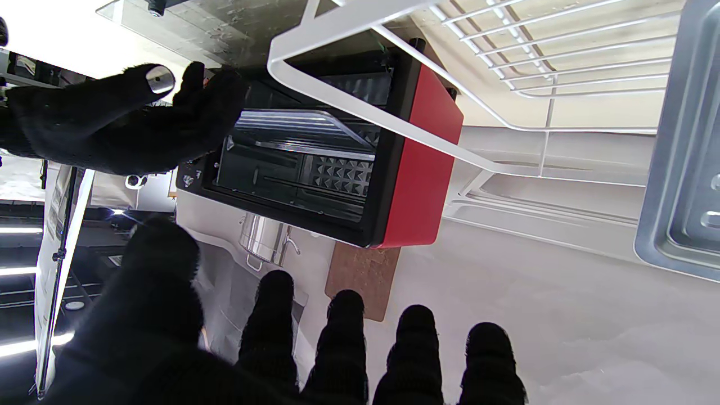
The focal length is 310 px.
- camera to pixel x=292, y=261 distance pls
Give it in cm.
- 72.7 centimetres
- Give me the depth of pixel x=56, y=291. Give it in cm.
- 96.2 centimetres
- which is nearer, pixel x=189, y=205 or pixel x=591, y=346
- pixel x=591, y=346
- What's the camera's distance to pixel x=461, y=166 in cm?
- 52.9 centimetres
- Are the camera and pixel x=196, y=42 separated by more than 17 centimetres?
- yep
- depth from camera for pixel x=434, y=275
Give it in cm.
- 55.2 centimetres
